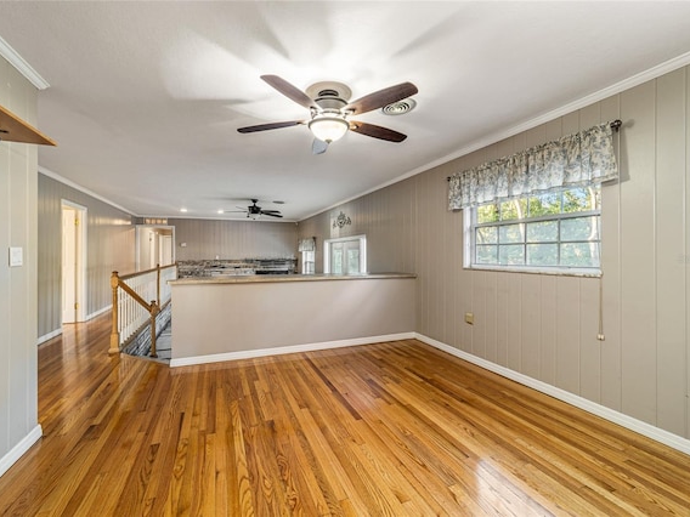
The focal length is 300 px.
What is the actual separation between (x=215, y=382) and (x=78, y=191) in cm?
452

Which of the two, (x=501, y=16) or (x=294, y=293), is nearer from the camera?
(x=501, y=16)

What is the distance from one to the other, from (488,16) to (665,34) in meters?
1.07

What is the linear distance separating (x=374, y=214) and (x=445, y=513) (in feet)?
14.7

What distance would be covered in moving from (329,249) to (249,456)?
236 inches

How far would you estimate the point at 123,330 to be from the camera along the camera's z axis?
154 inches

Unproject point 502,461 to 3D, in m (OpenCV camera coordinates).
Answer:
(0.92, 1.21, 1.84)

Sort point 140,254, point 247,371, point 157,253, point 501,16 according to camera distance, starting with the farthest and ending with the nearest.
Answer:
1. point 157,253
2. point 140,254
3. point 247,371
4. point 501,16

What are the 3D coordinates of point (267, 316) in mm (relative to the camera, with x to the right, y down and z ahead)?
(-962, 711, 3690)

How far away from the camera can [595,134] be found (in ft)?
7.70

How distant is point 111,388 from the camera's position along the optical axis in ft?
8.76

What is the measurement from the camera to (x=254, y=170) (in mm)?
4179

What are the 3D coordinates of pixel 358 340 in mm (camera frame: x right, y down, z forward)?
(177, 1124, 4160)

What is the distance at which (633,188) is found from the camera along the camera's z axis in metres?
2.21

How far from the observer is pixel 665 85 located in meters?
2.06

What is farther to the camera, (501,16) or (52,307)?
(52,307)

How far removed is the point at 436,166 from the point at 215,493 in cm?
387

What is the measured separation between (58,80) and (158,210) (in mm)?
6343

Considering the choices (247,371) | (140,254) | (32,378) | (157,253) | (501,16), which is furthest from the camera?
(157,253)

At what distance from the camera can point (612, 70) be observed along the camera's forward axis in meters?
2.08

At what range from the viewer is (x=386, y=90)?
1.68 meters

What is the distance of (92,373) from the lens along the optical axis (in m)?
3.01

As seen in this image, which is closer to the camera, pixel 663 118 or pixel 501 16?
pixel 501 16
